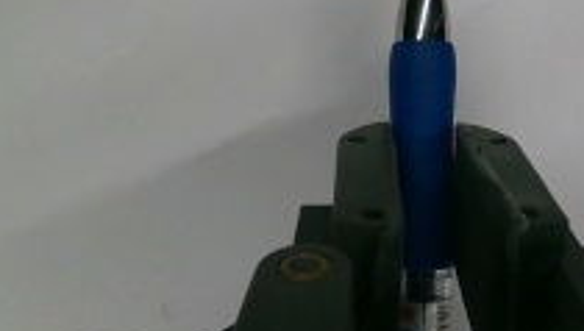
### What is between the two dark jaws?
a pen

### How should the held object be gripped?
Hold it gently but firmly around its soft grip so that it doesn't slip or twist.

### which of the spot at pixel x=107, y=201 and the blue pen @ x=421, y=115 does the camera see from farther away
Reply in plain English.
Probably the spot at pixel x=107, y=201.

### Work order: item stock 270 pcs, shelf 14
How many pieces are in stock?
There are 270 pieces in stock.

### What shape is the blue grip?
It is a long, slightly contoured cylinder.

